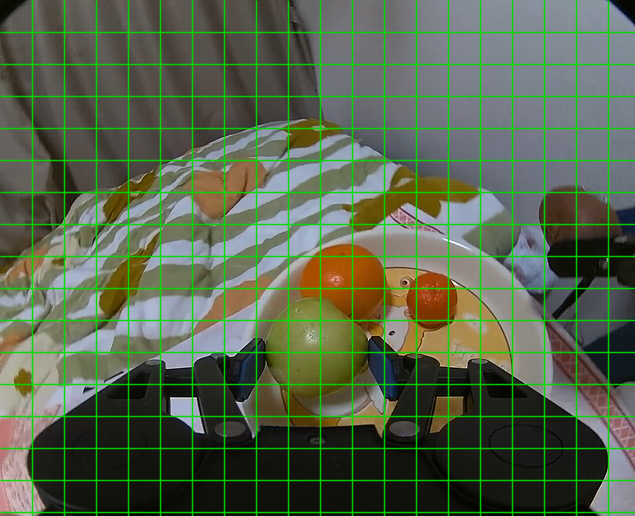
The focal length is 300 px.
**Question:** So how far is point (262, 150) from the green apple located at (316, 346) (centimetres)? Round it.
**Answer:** 80

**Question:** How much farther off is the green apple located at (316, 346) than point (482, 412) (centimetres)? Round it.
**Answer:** 7

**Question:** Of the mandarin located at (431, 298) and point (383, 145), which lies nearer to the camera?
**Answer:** mandarin located at (431, 298)

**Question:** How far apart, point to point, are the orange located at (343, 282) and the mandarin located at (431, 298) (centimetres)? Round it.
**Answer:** 6

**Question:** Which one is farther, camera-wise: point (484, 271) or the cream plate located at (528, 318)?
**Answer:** point (484, 271)

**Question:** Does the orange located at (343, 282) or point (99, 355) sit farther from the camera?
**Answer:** point (99, 355)

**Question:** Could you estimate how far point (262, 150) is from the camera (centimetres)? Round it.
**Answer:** 80

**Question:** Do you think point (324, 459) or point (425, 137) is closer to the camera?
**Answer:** point (324, 459)

